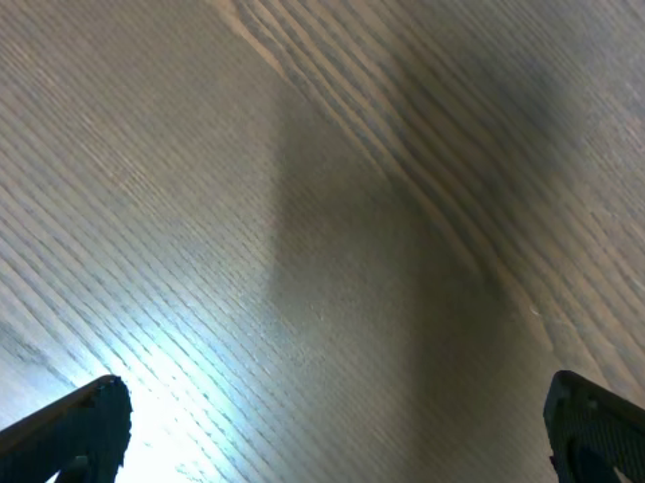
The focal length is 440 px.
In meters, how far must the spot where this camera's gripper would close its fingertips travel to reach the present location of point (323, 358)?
0.143

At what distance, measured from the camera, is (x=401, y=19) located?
0.827 ft

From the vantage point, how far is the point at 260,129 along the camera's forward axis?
238 mm

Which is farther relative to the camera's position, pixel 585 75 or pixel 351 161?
pixel 585 75

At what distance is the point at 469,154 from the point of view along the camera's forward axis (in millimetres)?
252

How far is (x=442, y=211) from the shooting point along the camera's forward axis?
9.76 inches

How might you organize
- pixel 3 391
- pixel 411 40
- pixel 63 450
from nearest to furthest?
pixel 63 450 < pixel 3 391 < pixel 411 40

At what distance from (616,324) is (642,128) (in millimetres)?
123

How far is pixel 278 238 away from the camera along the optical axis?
0.773 feet

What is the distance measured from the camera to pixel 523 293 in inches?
9.89

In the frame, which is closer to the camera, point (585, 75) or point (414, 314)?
point (414, 314)

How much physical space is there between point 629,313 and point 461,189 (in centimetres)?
12.9

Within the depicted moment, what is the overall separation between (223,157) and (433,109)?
0.122m

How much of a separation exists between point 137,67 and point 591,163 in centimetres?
26.7

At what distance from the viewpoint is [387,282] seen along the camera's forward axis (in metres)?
0.242

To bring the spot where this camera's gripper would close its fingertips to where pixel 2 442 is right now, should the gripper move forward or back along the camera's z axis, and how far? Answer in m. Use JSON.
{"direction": "back", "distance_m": 0.028}

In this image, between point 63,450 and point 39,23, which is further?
point 39,23

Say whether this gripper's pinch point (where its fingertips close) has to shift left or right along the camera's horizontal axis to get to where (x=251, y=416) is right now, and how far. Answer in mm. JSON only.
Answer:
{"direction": "left", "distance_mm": 37}

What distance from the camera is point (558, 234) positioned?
0.256 metres

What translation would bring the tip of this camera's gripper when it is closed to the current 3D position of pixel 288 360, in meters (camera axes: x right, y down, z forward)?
(-0.018, 0.029, 0.137)

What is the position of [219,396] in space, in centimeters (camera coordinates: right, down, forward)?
(-5.3, 8.1, 22.7)

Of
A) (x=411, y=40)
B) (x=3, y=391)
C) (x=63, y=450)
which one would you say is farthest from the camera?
(x=411, y=40)

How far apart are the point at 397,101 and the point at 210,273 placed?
0.141 m

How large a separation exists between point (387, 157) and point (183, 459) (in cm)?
19.4

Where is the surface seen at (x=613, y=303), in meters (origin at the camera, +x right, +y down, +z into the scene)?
(0.175, 0.038, 0.258)

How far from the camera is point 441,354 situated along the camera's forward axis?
24.3 centimetres

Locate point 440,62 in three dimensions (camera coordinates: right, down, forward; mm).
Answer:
(69, -105, 253)
